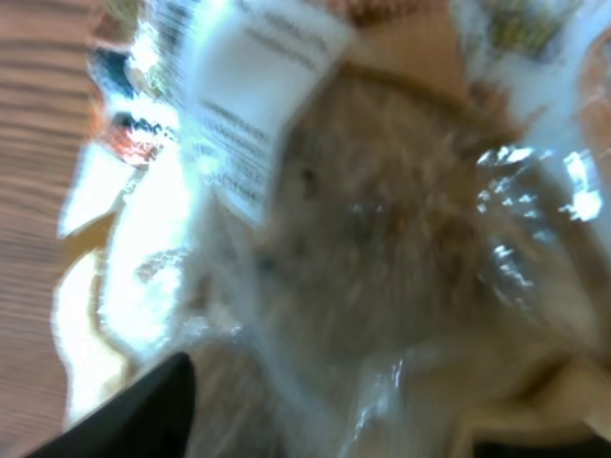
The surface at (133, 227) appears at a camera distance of 12.6 centimetres.
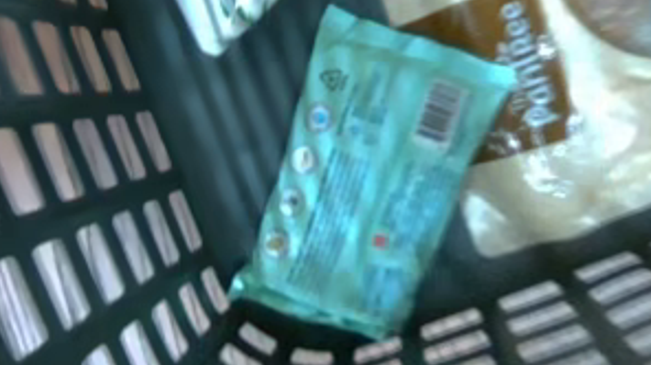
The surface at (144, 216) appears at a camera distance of 28.5 centimetres.
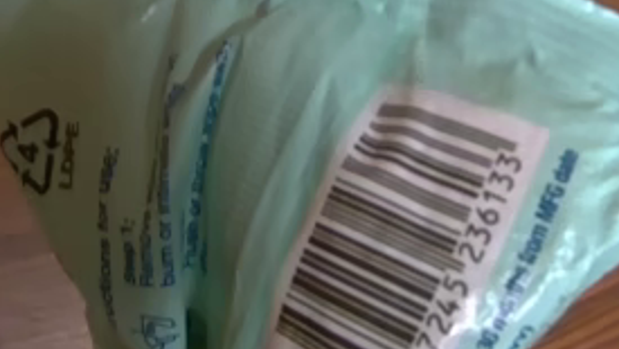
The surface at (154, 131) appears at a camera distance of 7.4 centimetres.
